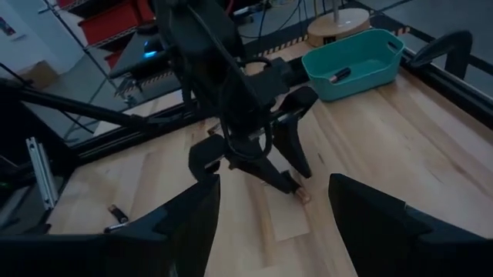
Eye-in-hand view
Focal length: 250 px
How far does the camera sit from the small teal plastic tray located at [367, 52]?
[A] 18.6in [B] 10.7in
A
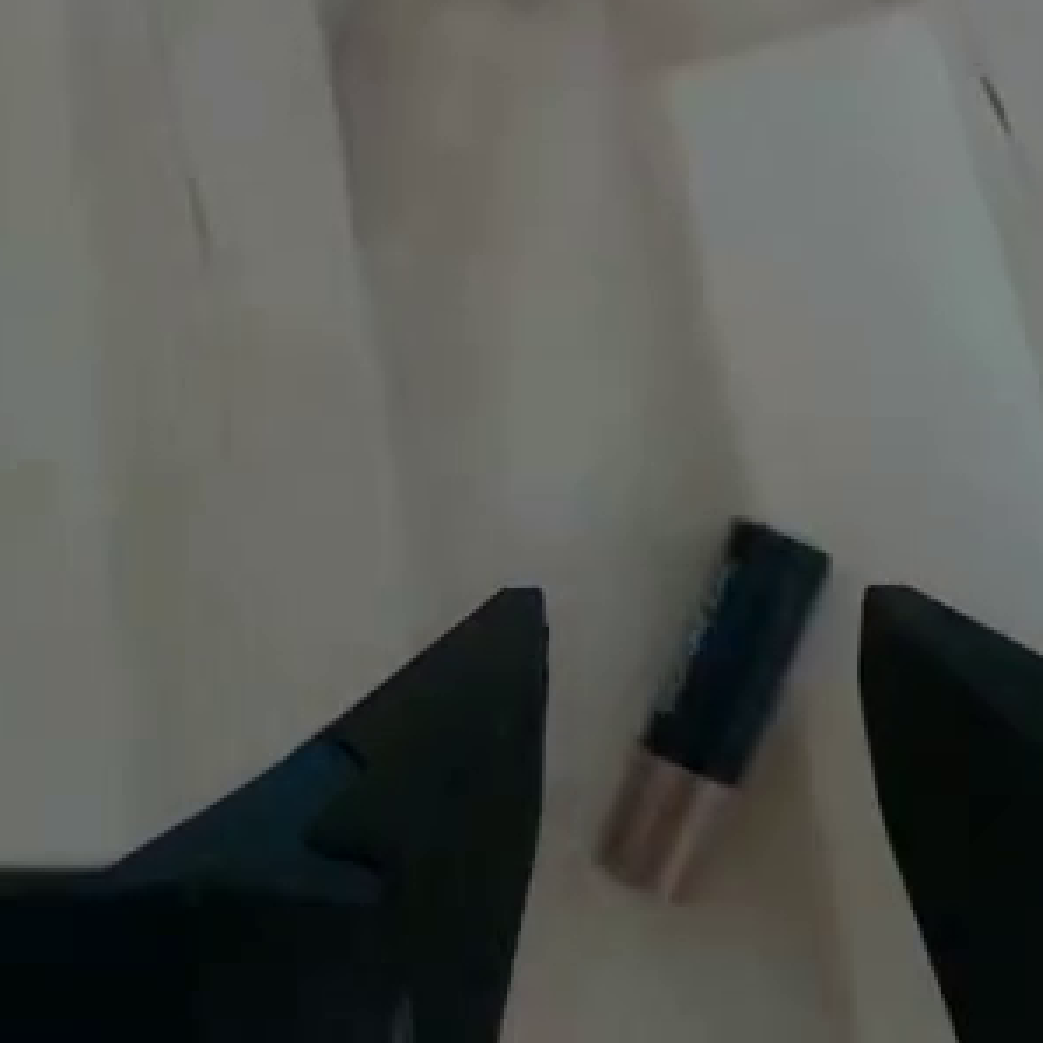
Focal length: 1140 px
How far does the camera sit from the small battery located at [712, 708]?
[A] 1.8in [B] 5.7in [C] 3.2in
B
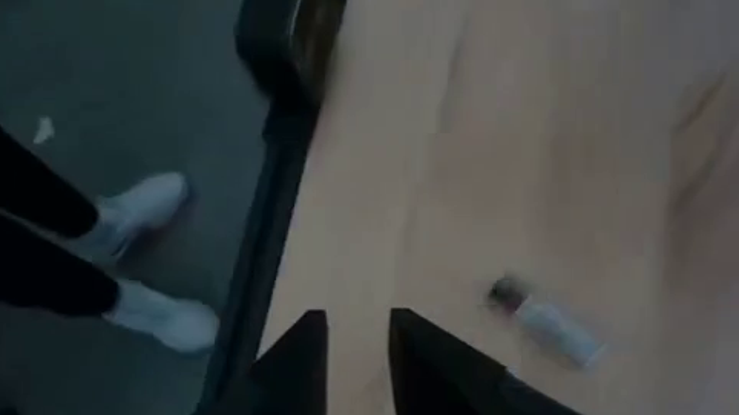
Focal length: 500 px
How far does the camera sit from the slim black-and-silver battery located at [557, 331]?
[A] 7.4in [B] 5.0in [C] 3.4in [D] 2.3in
A
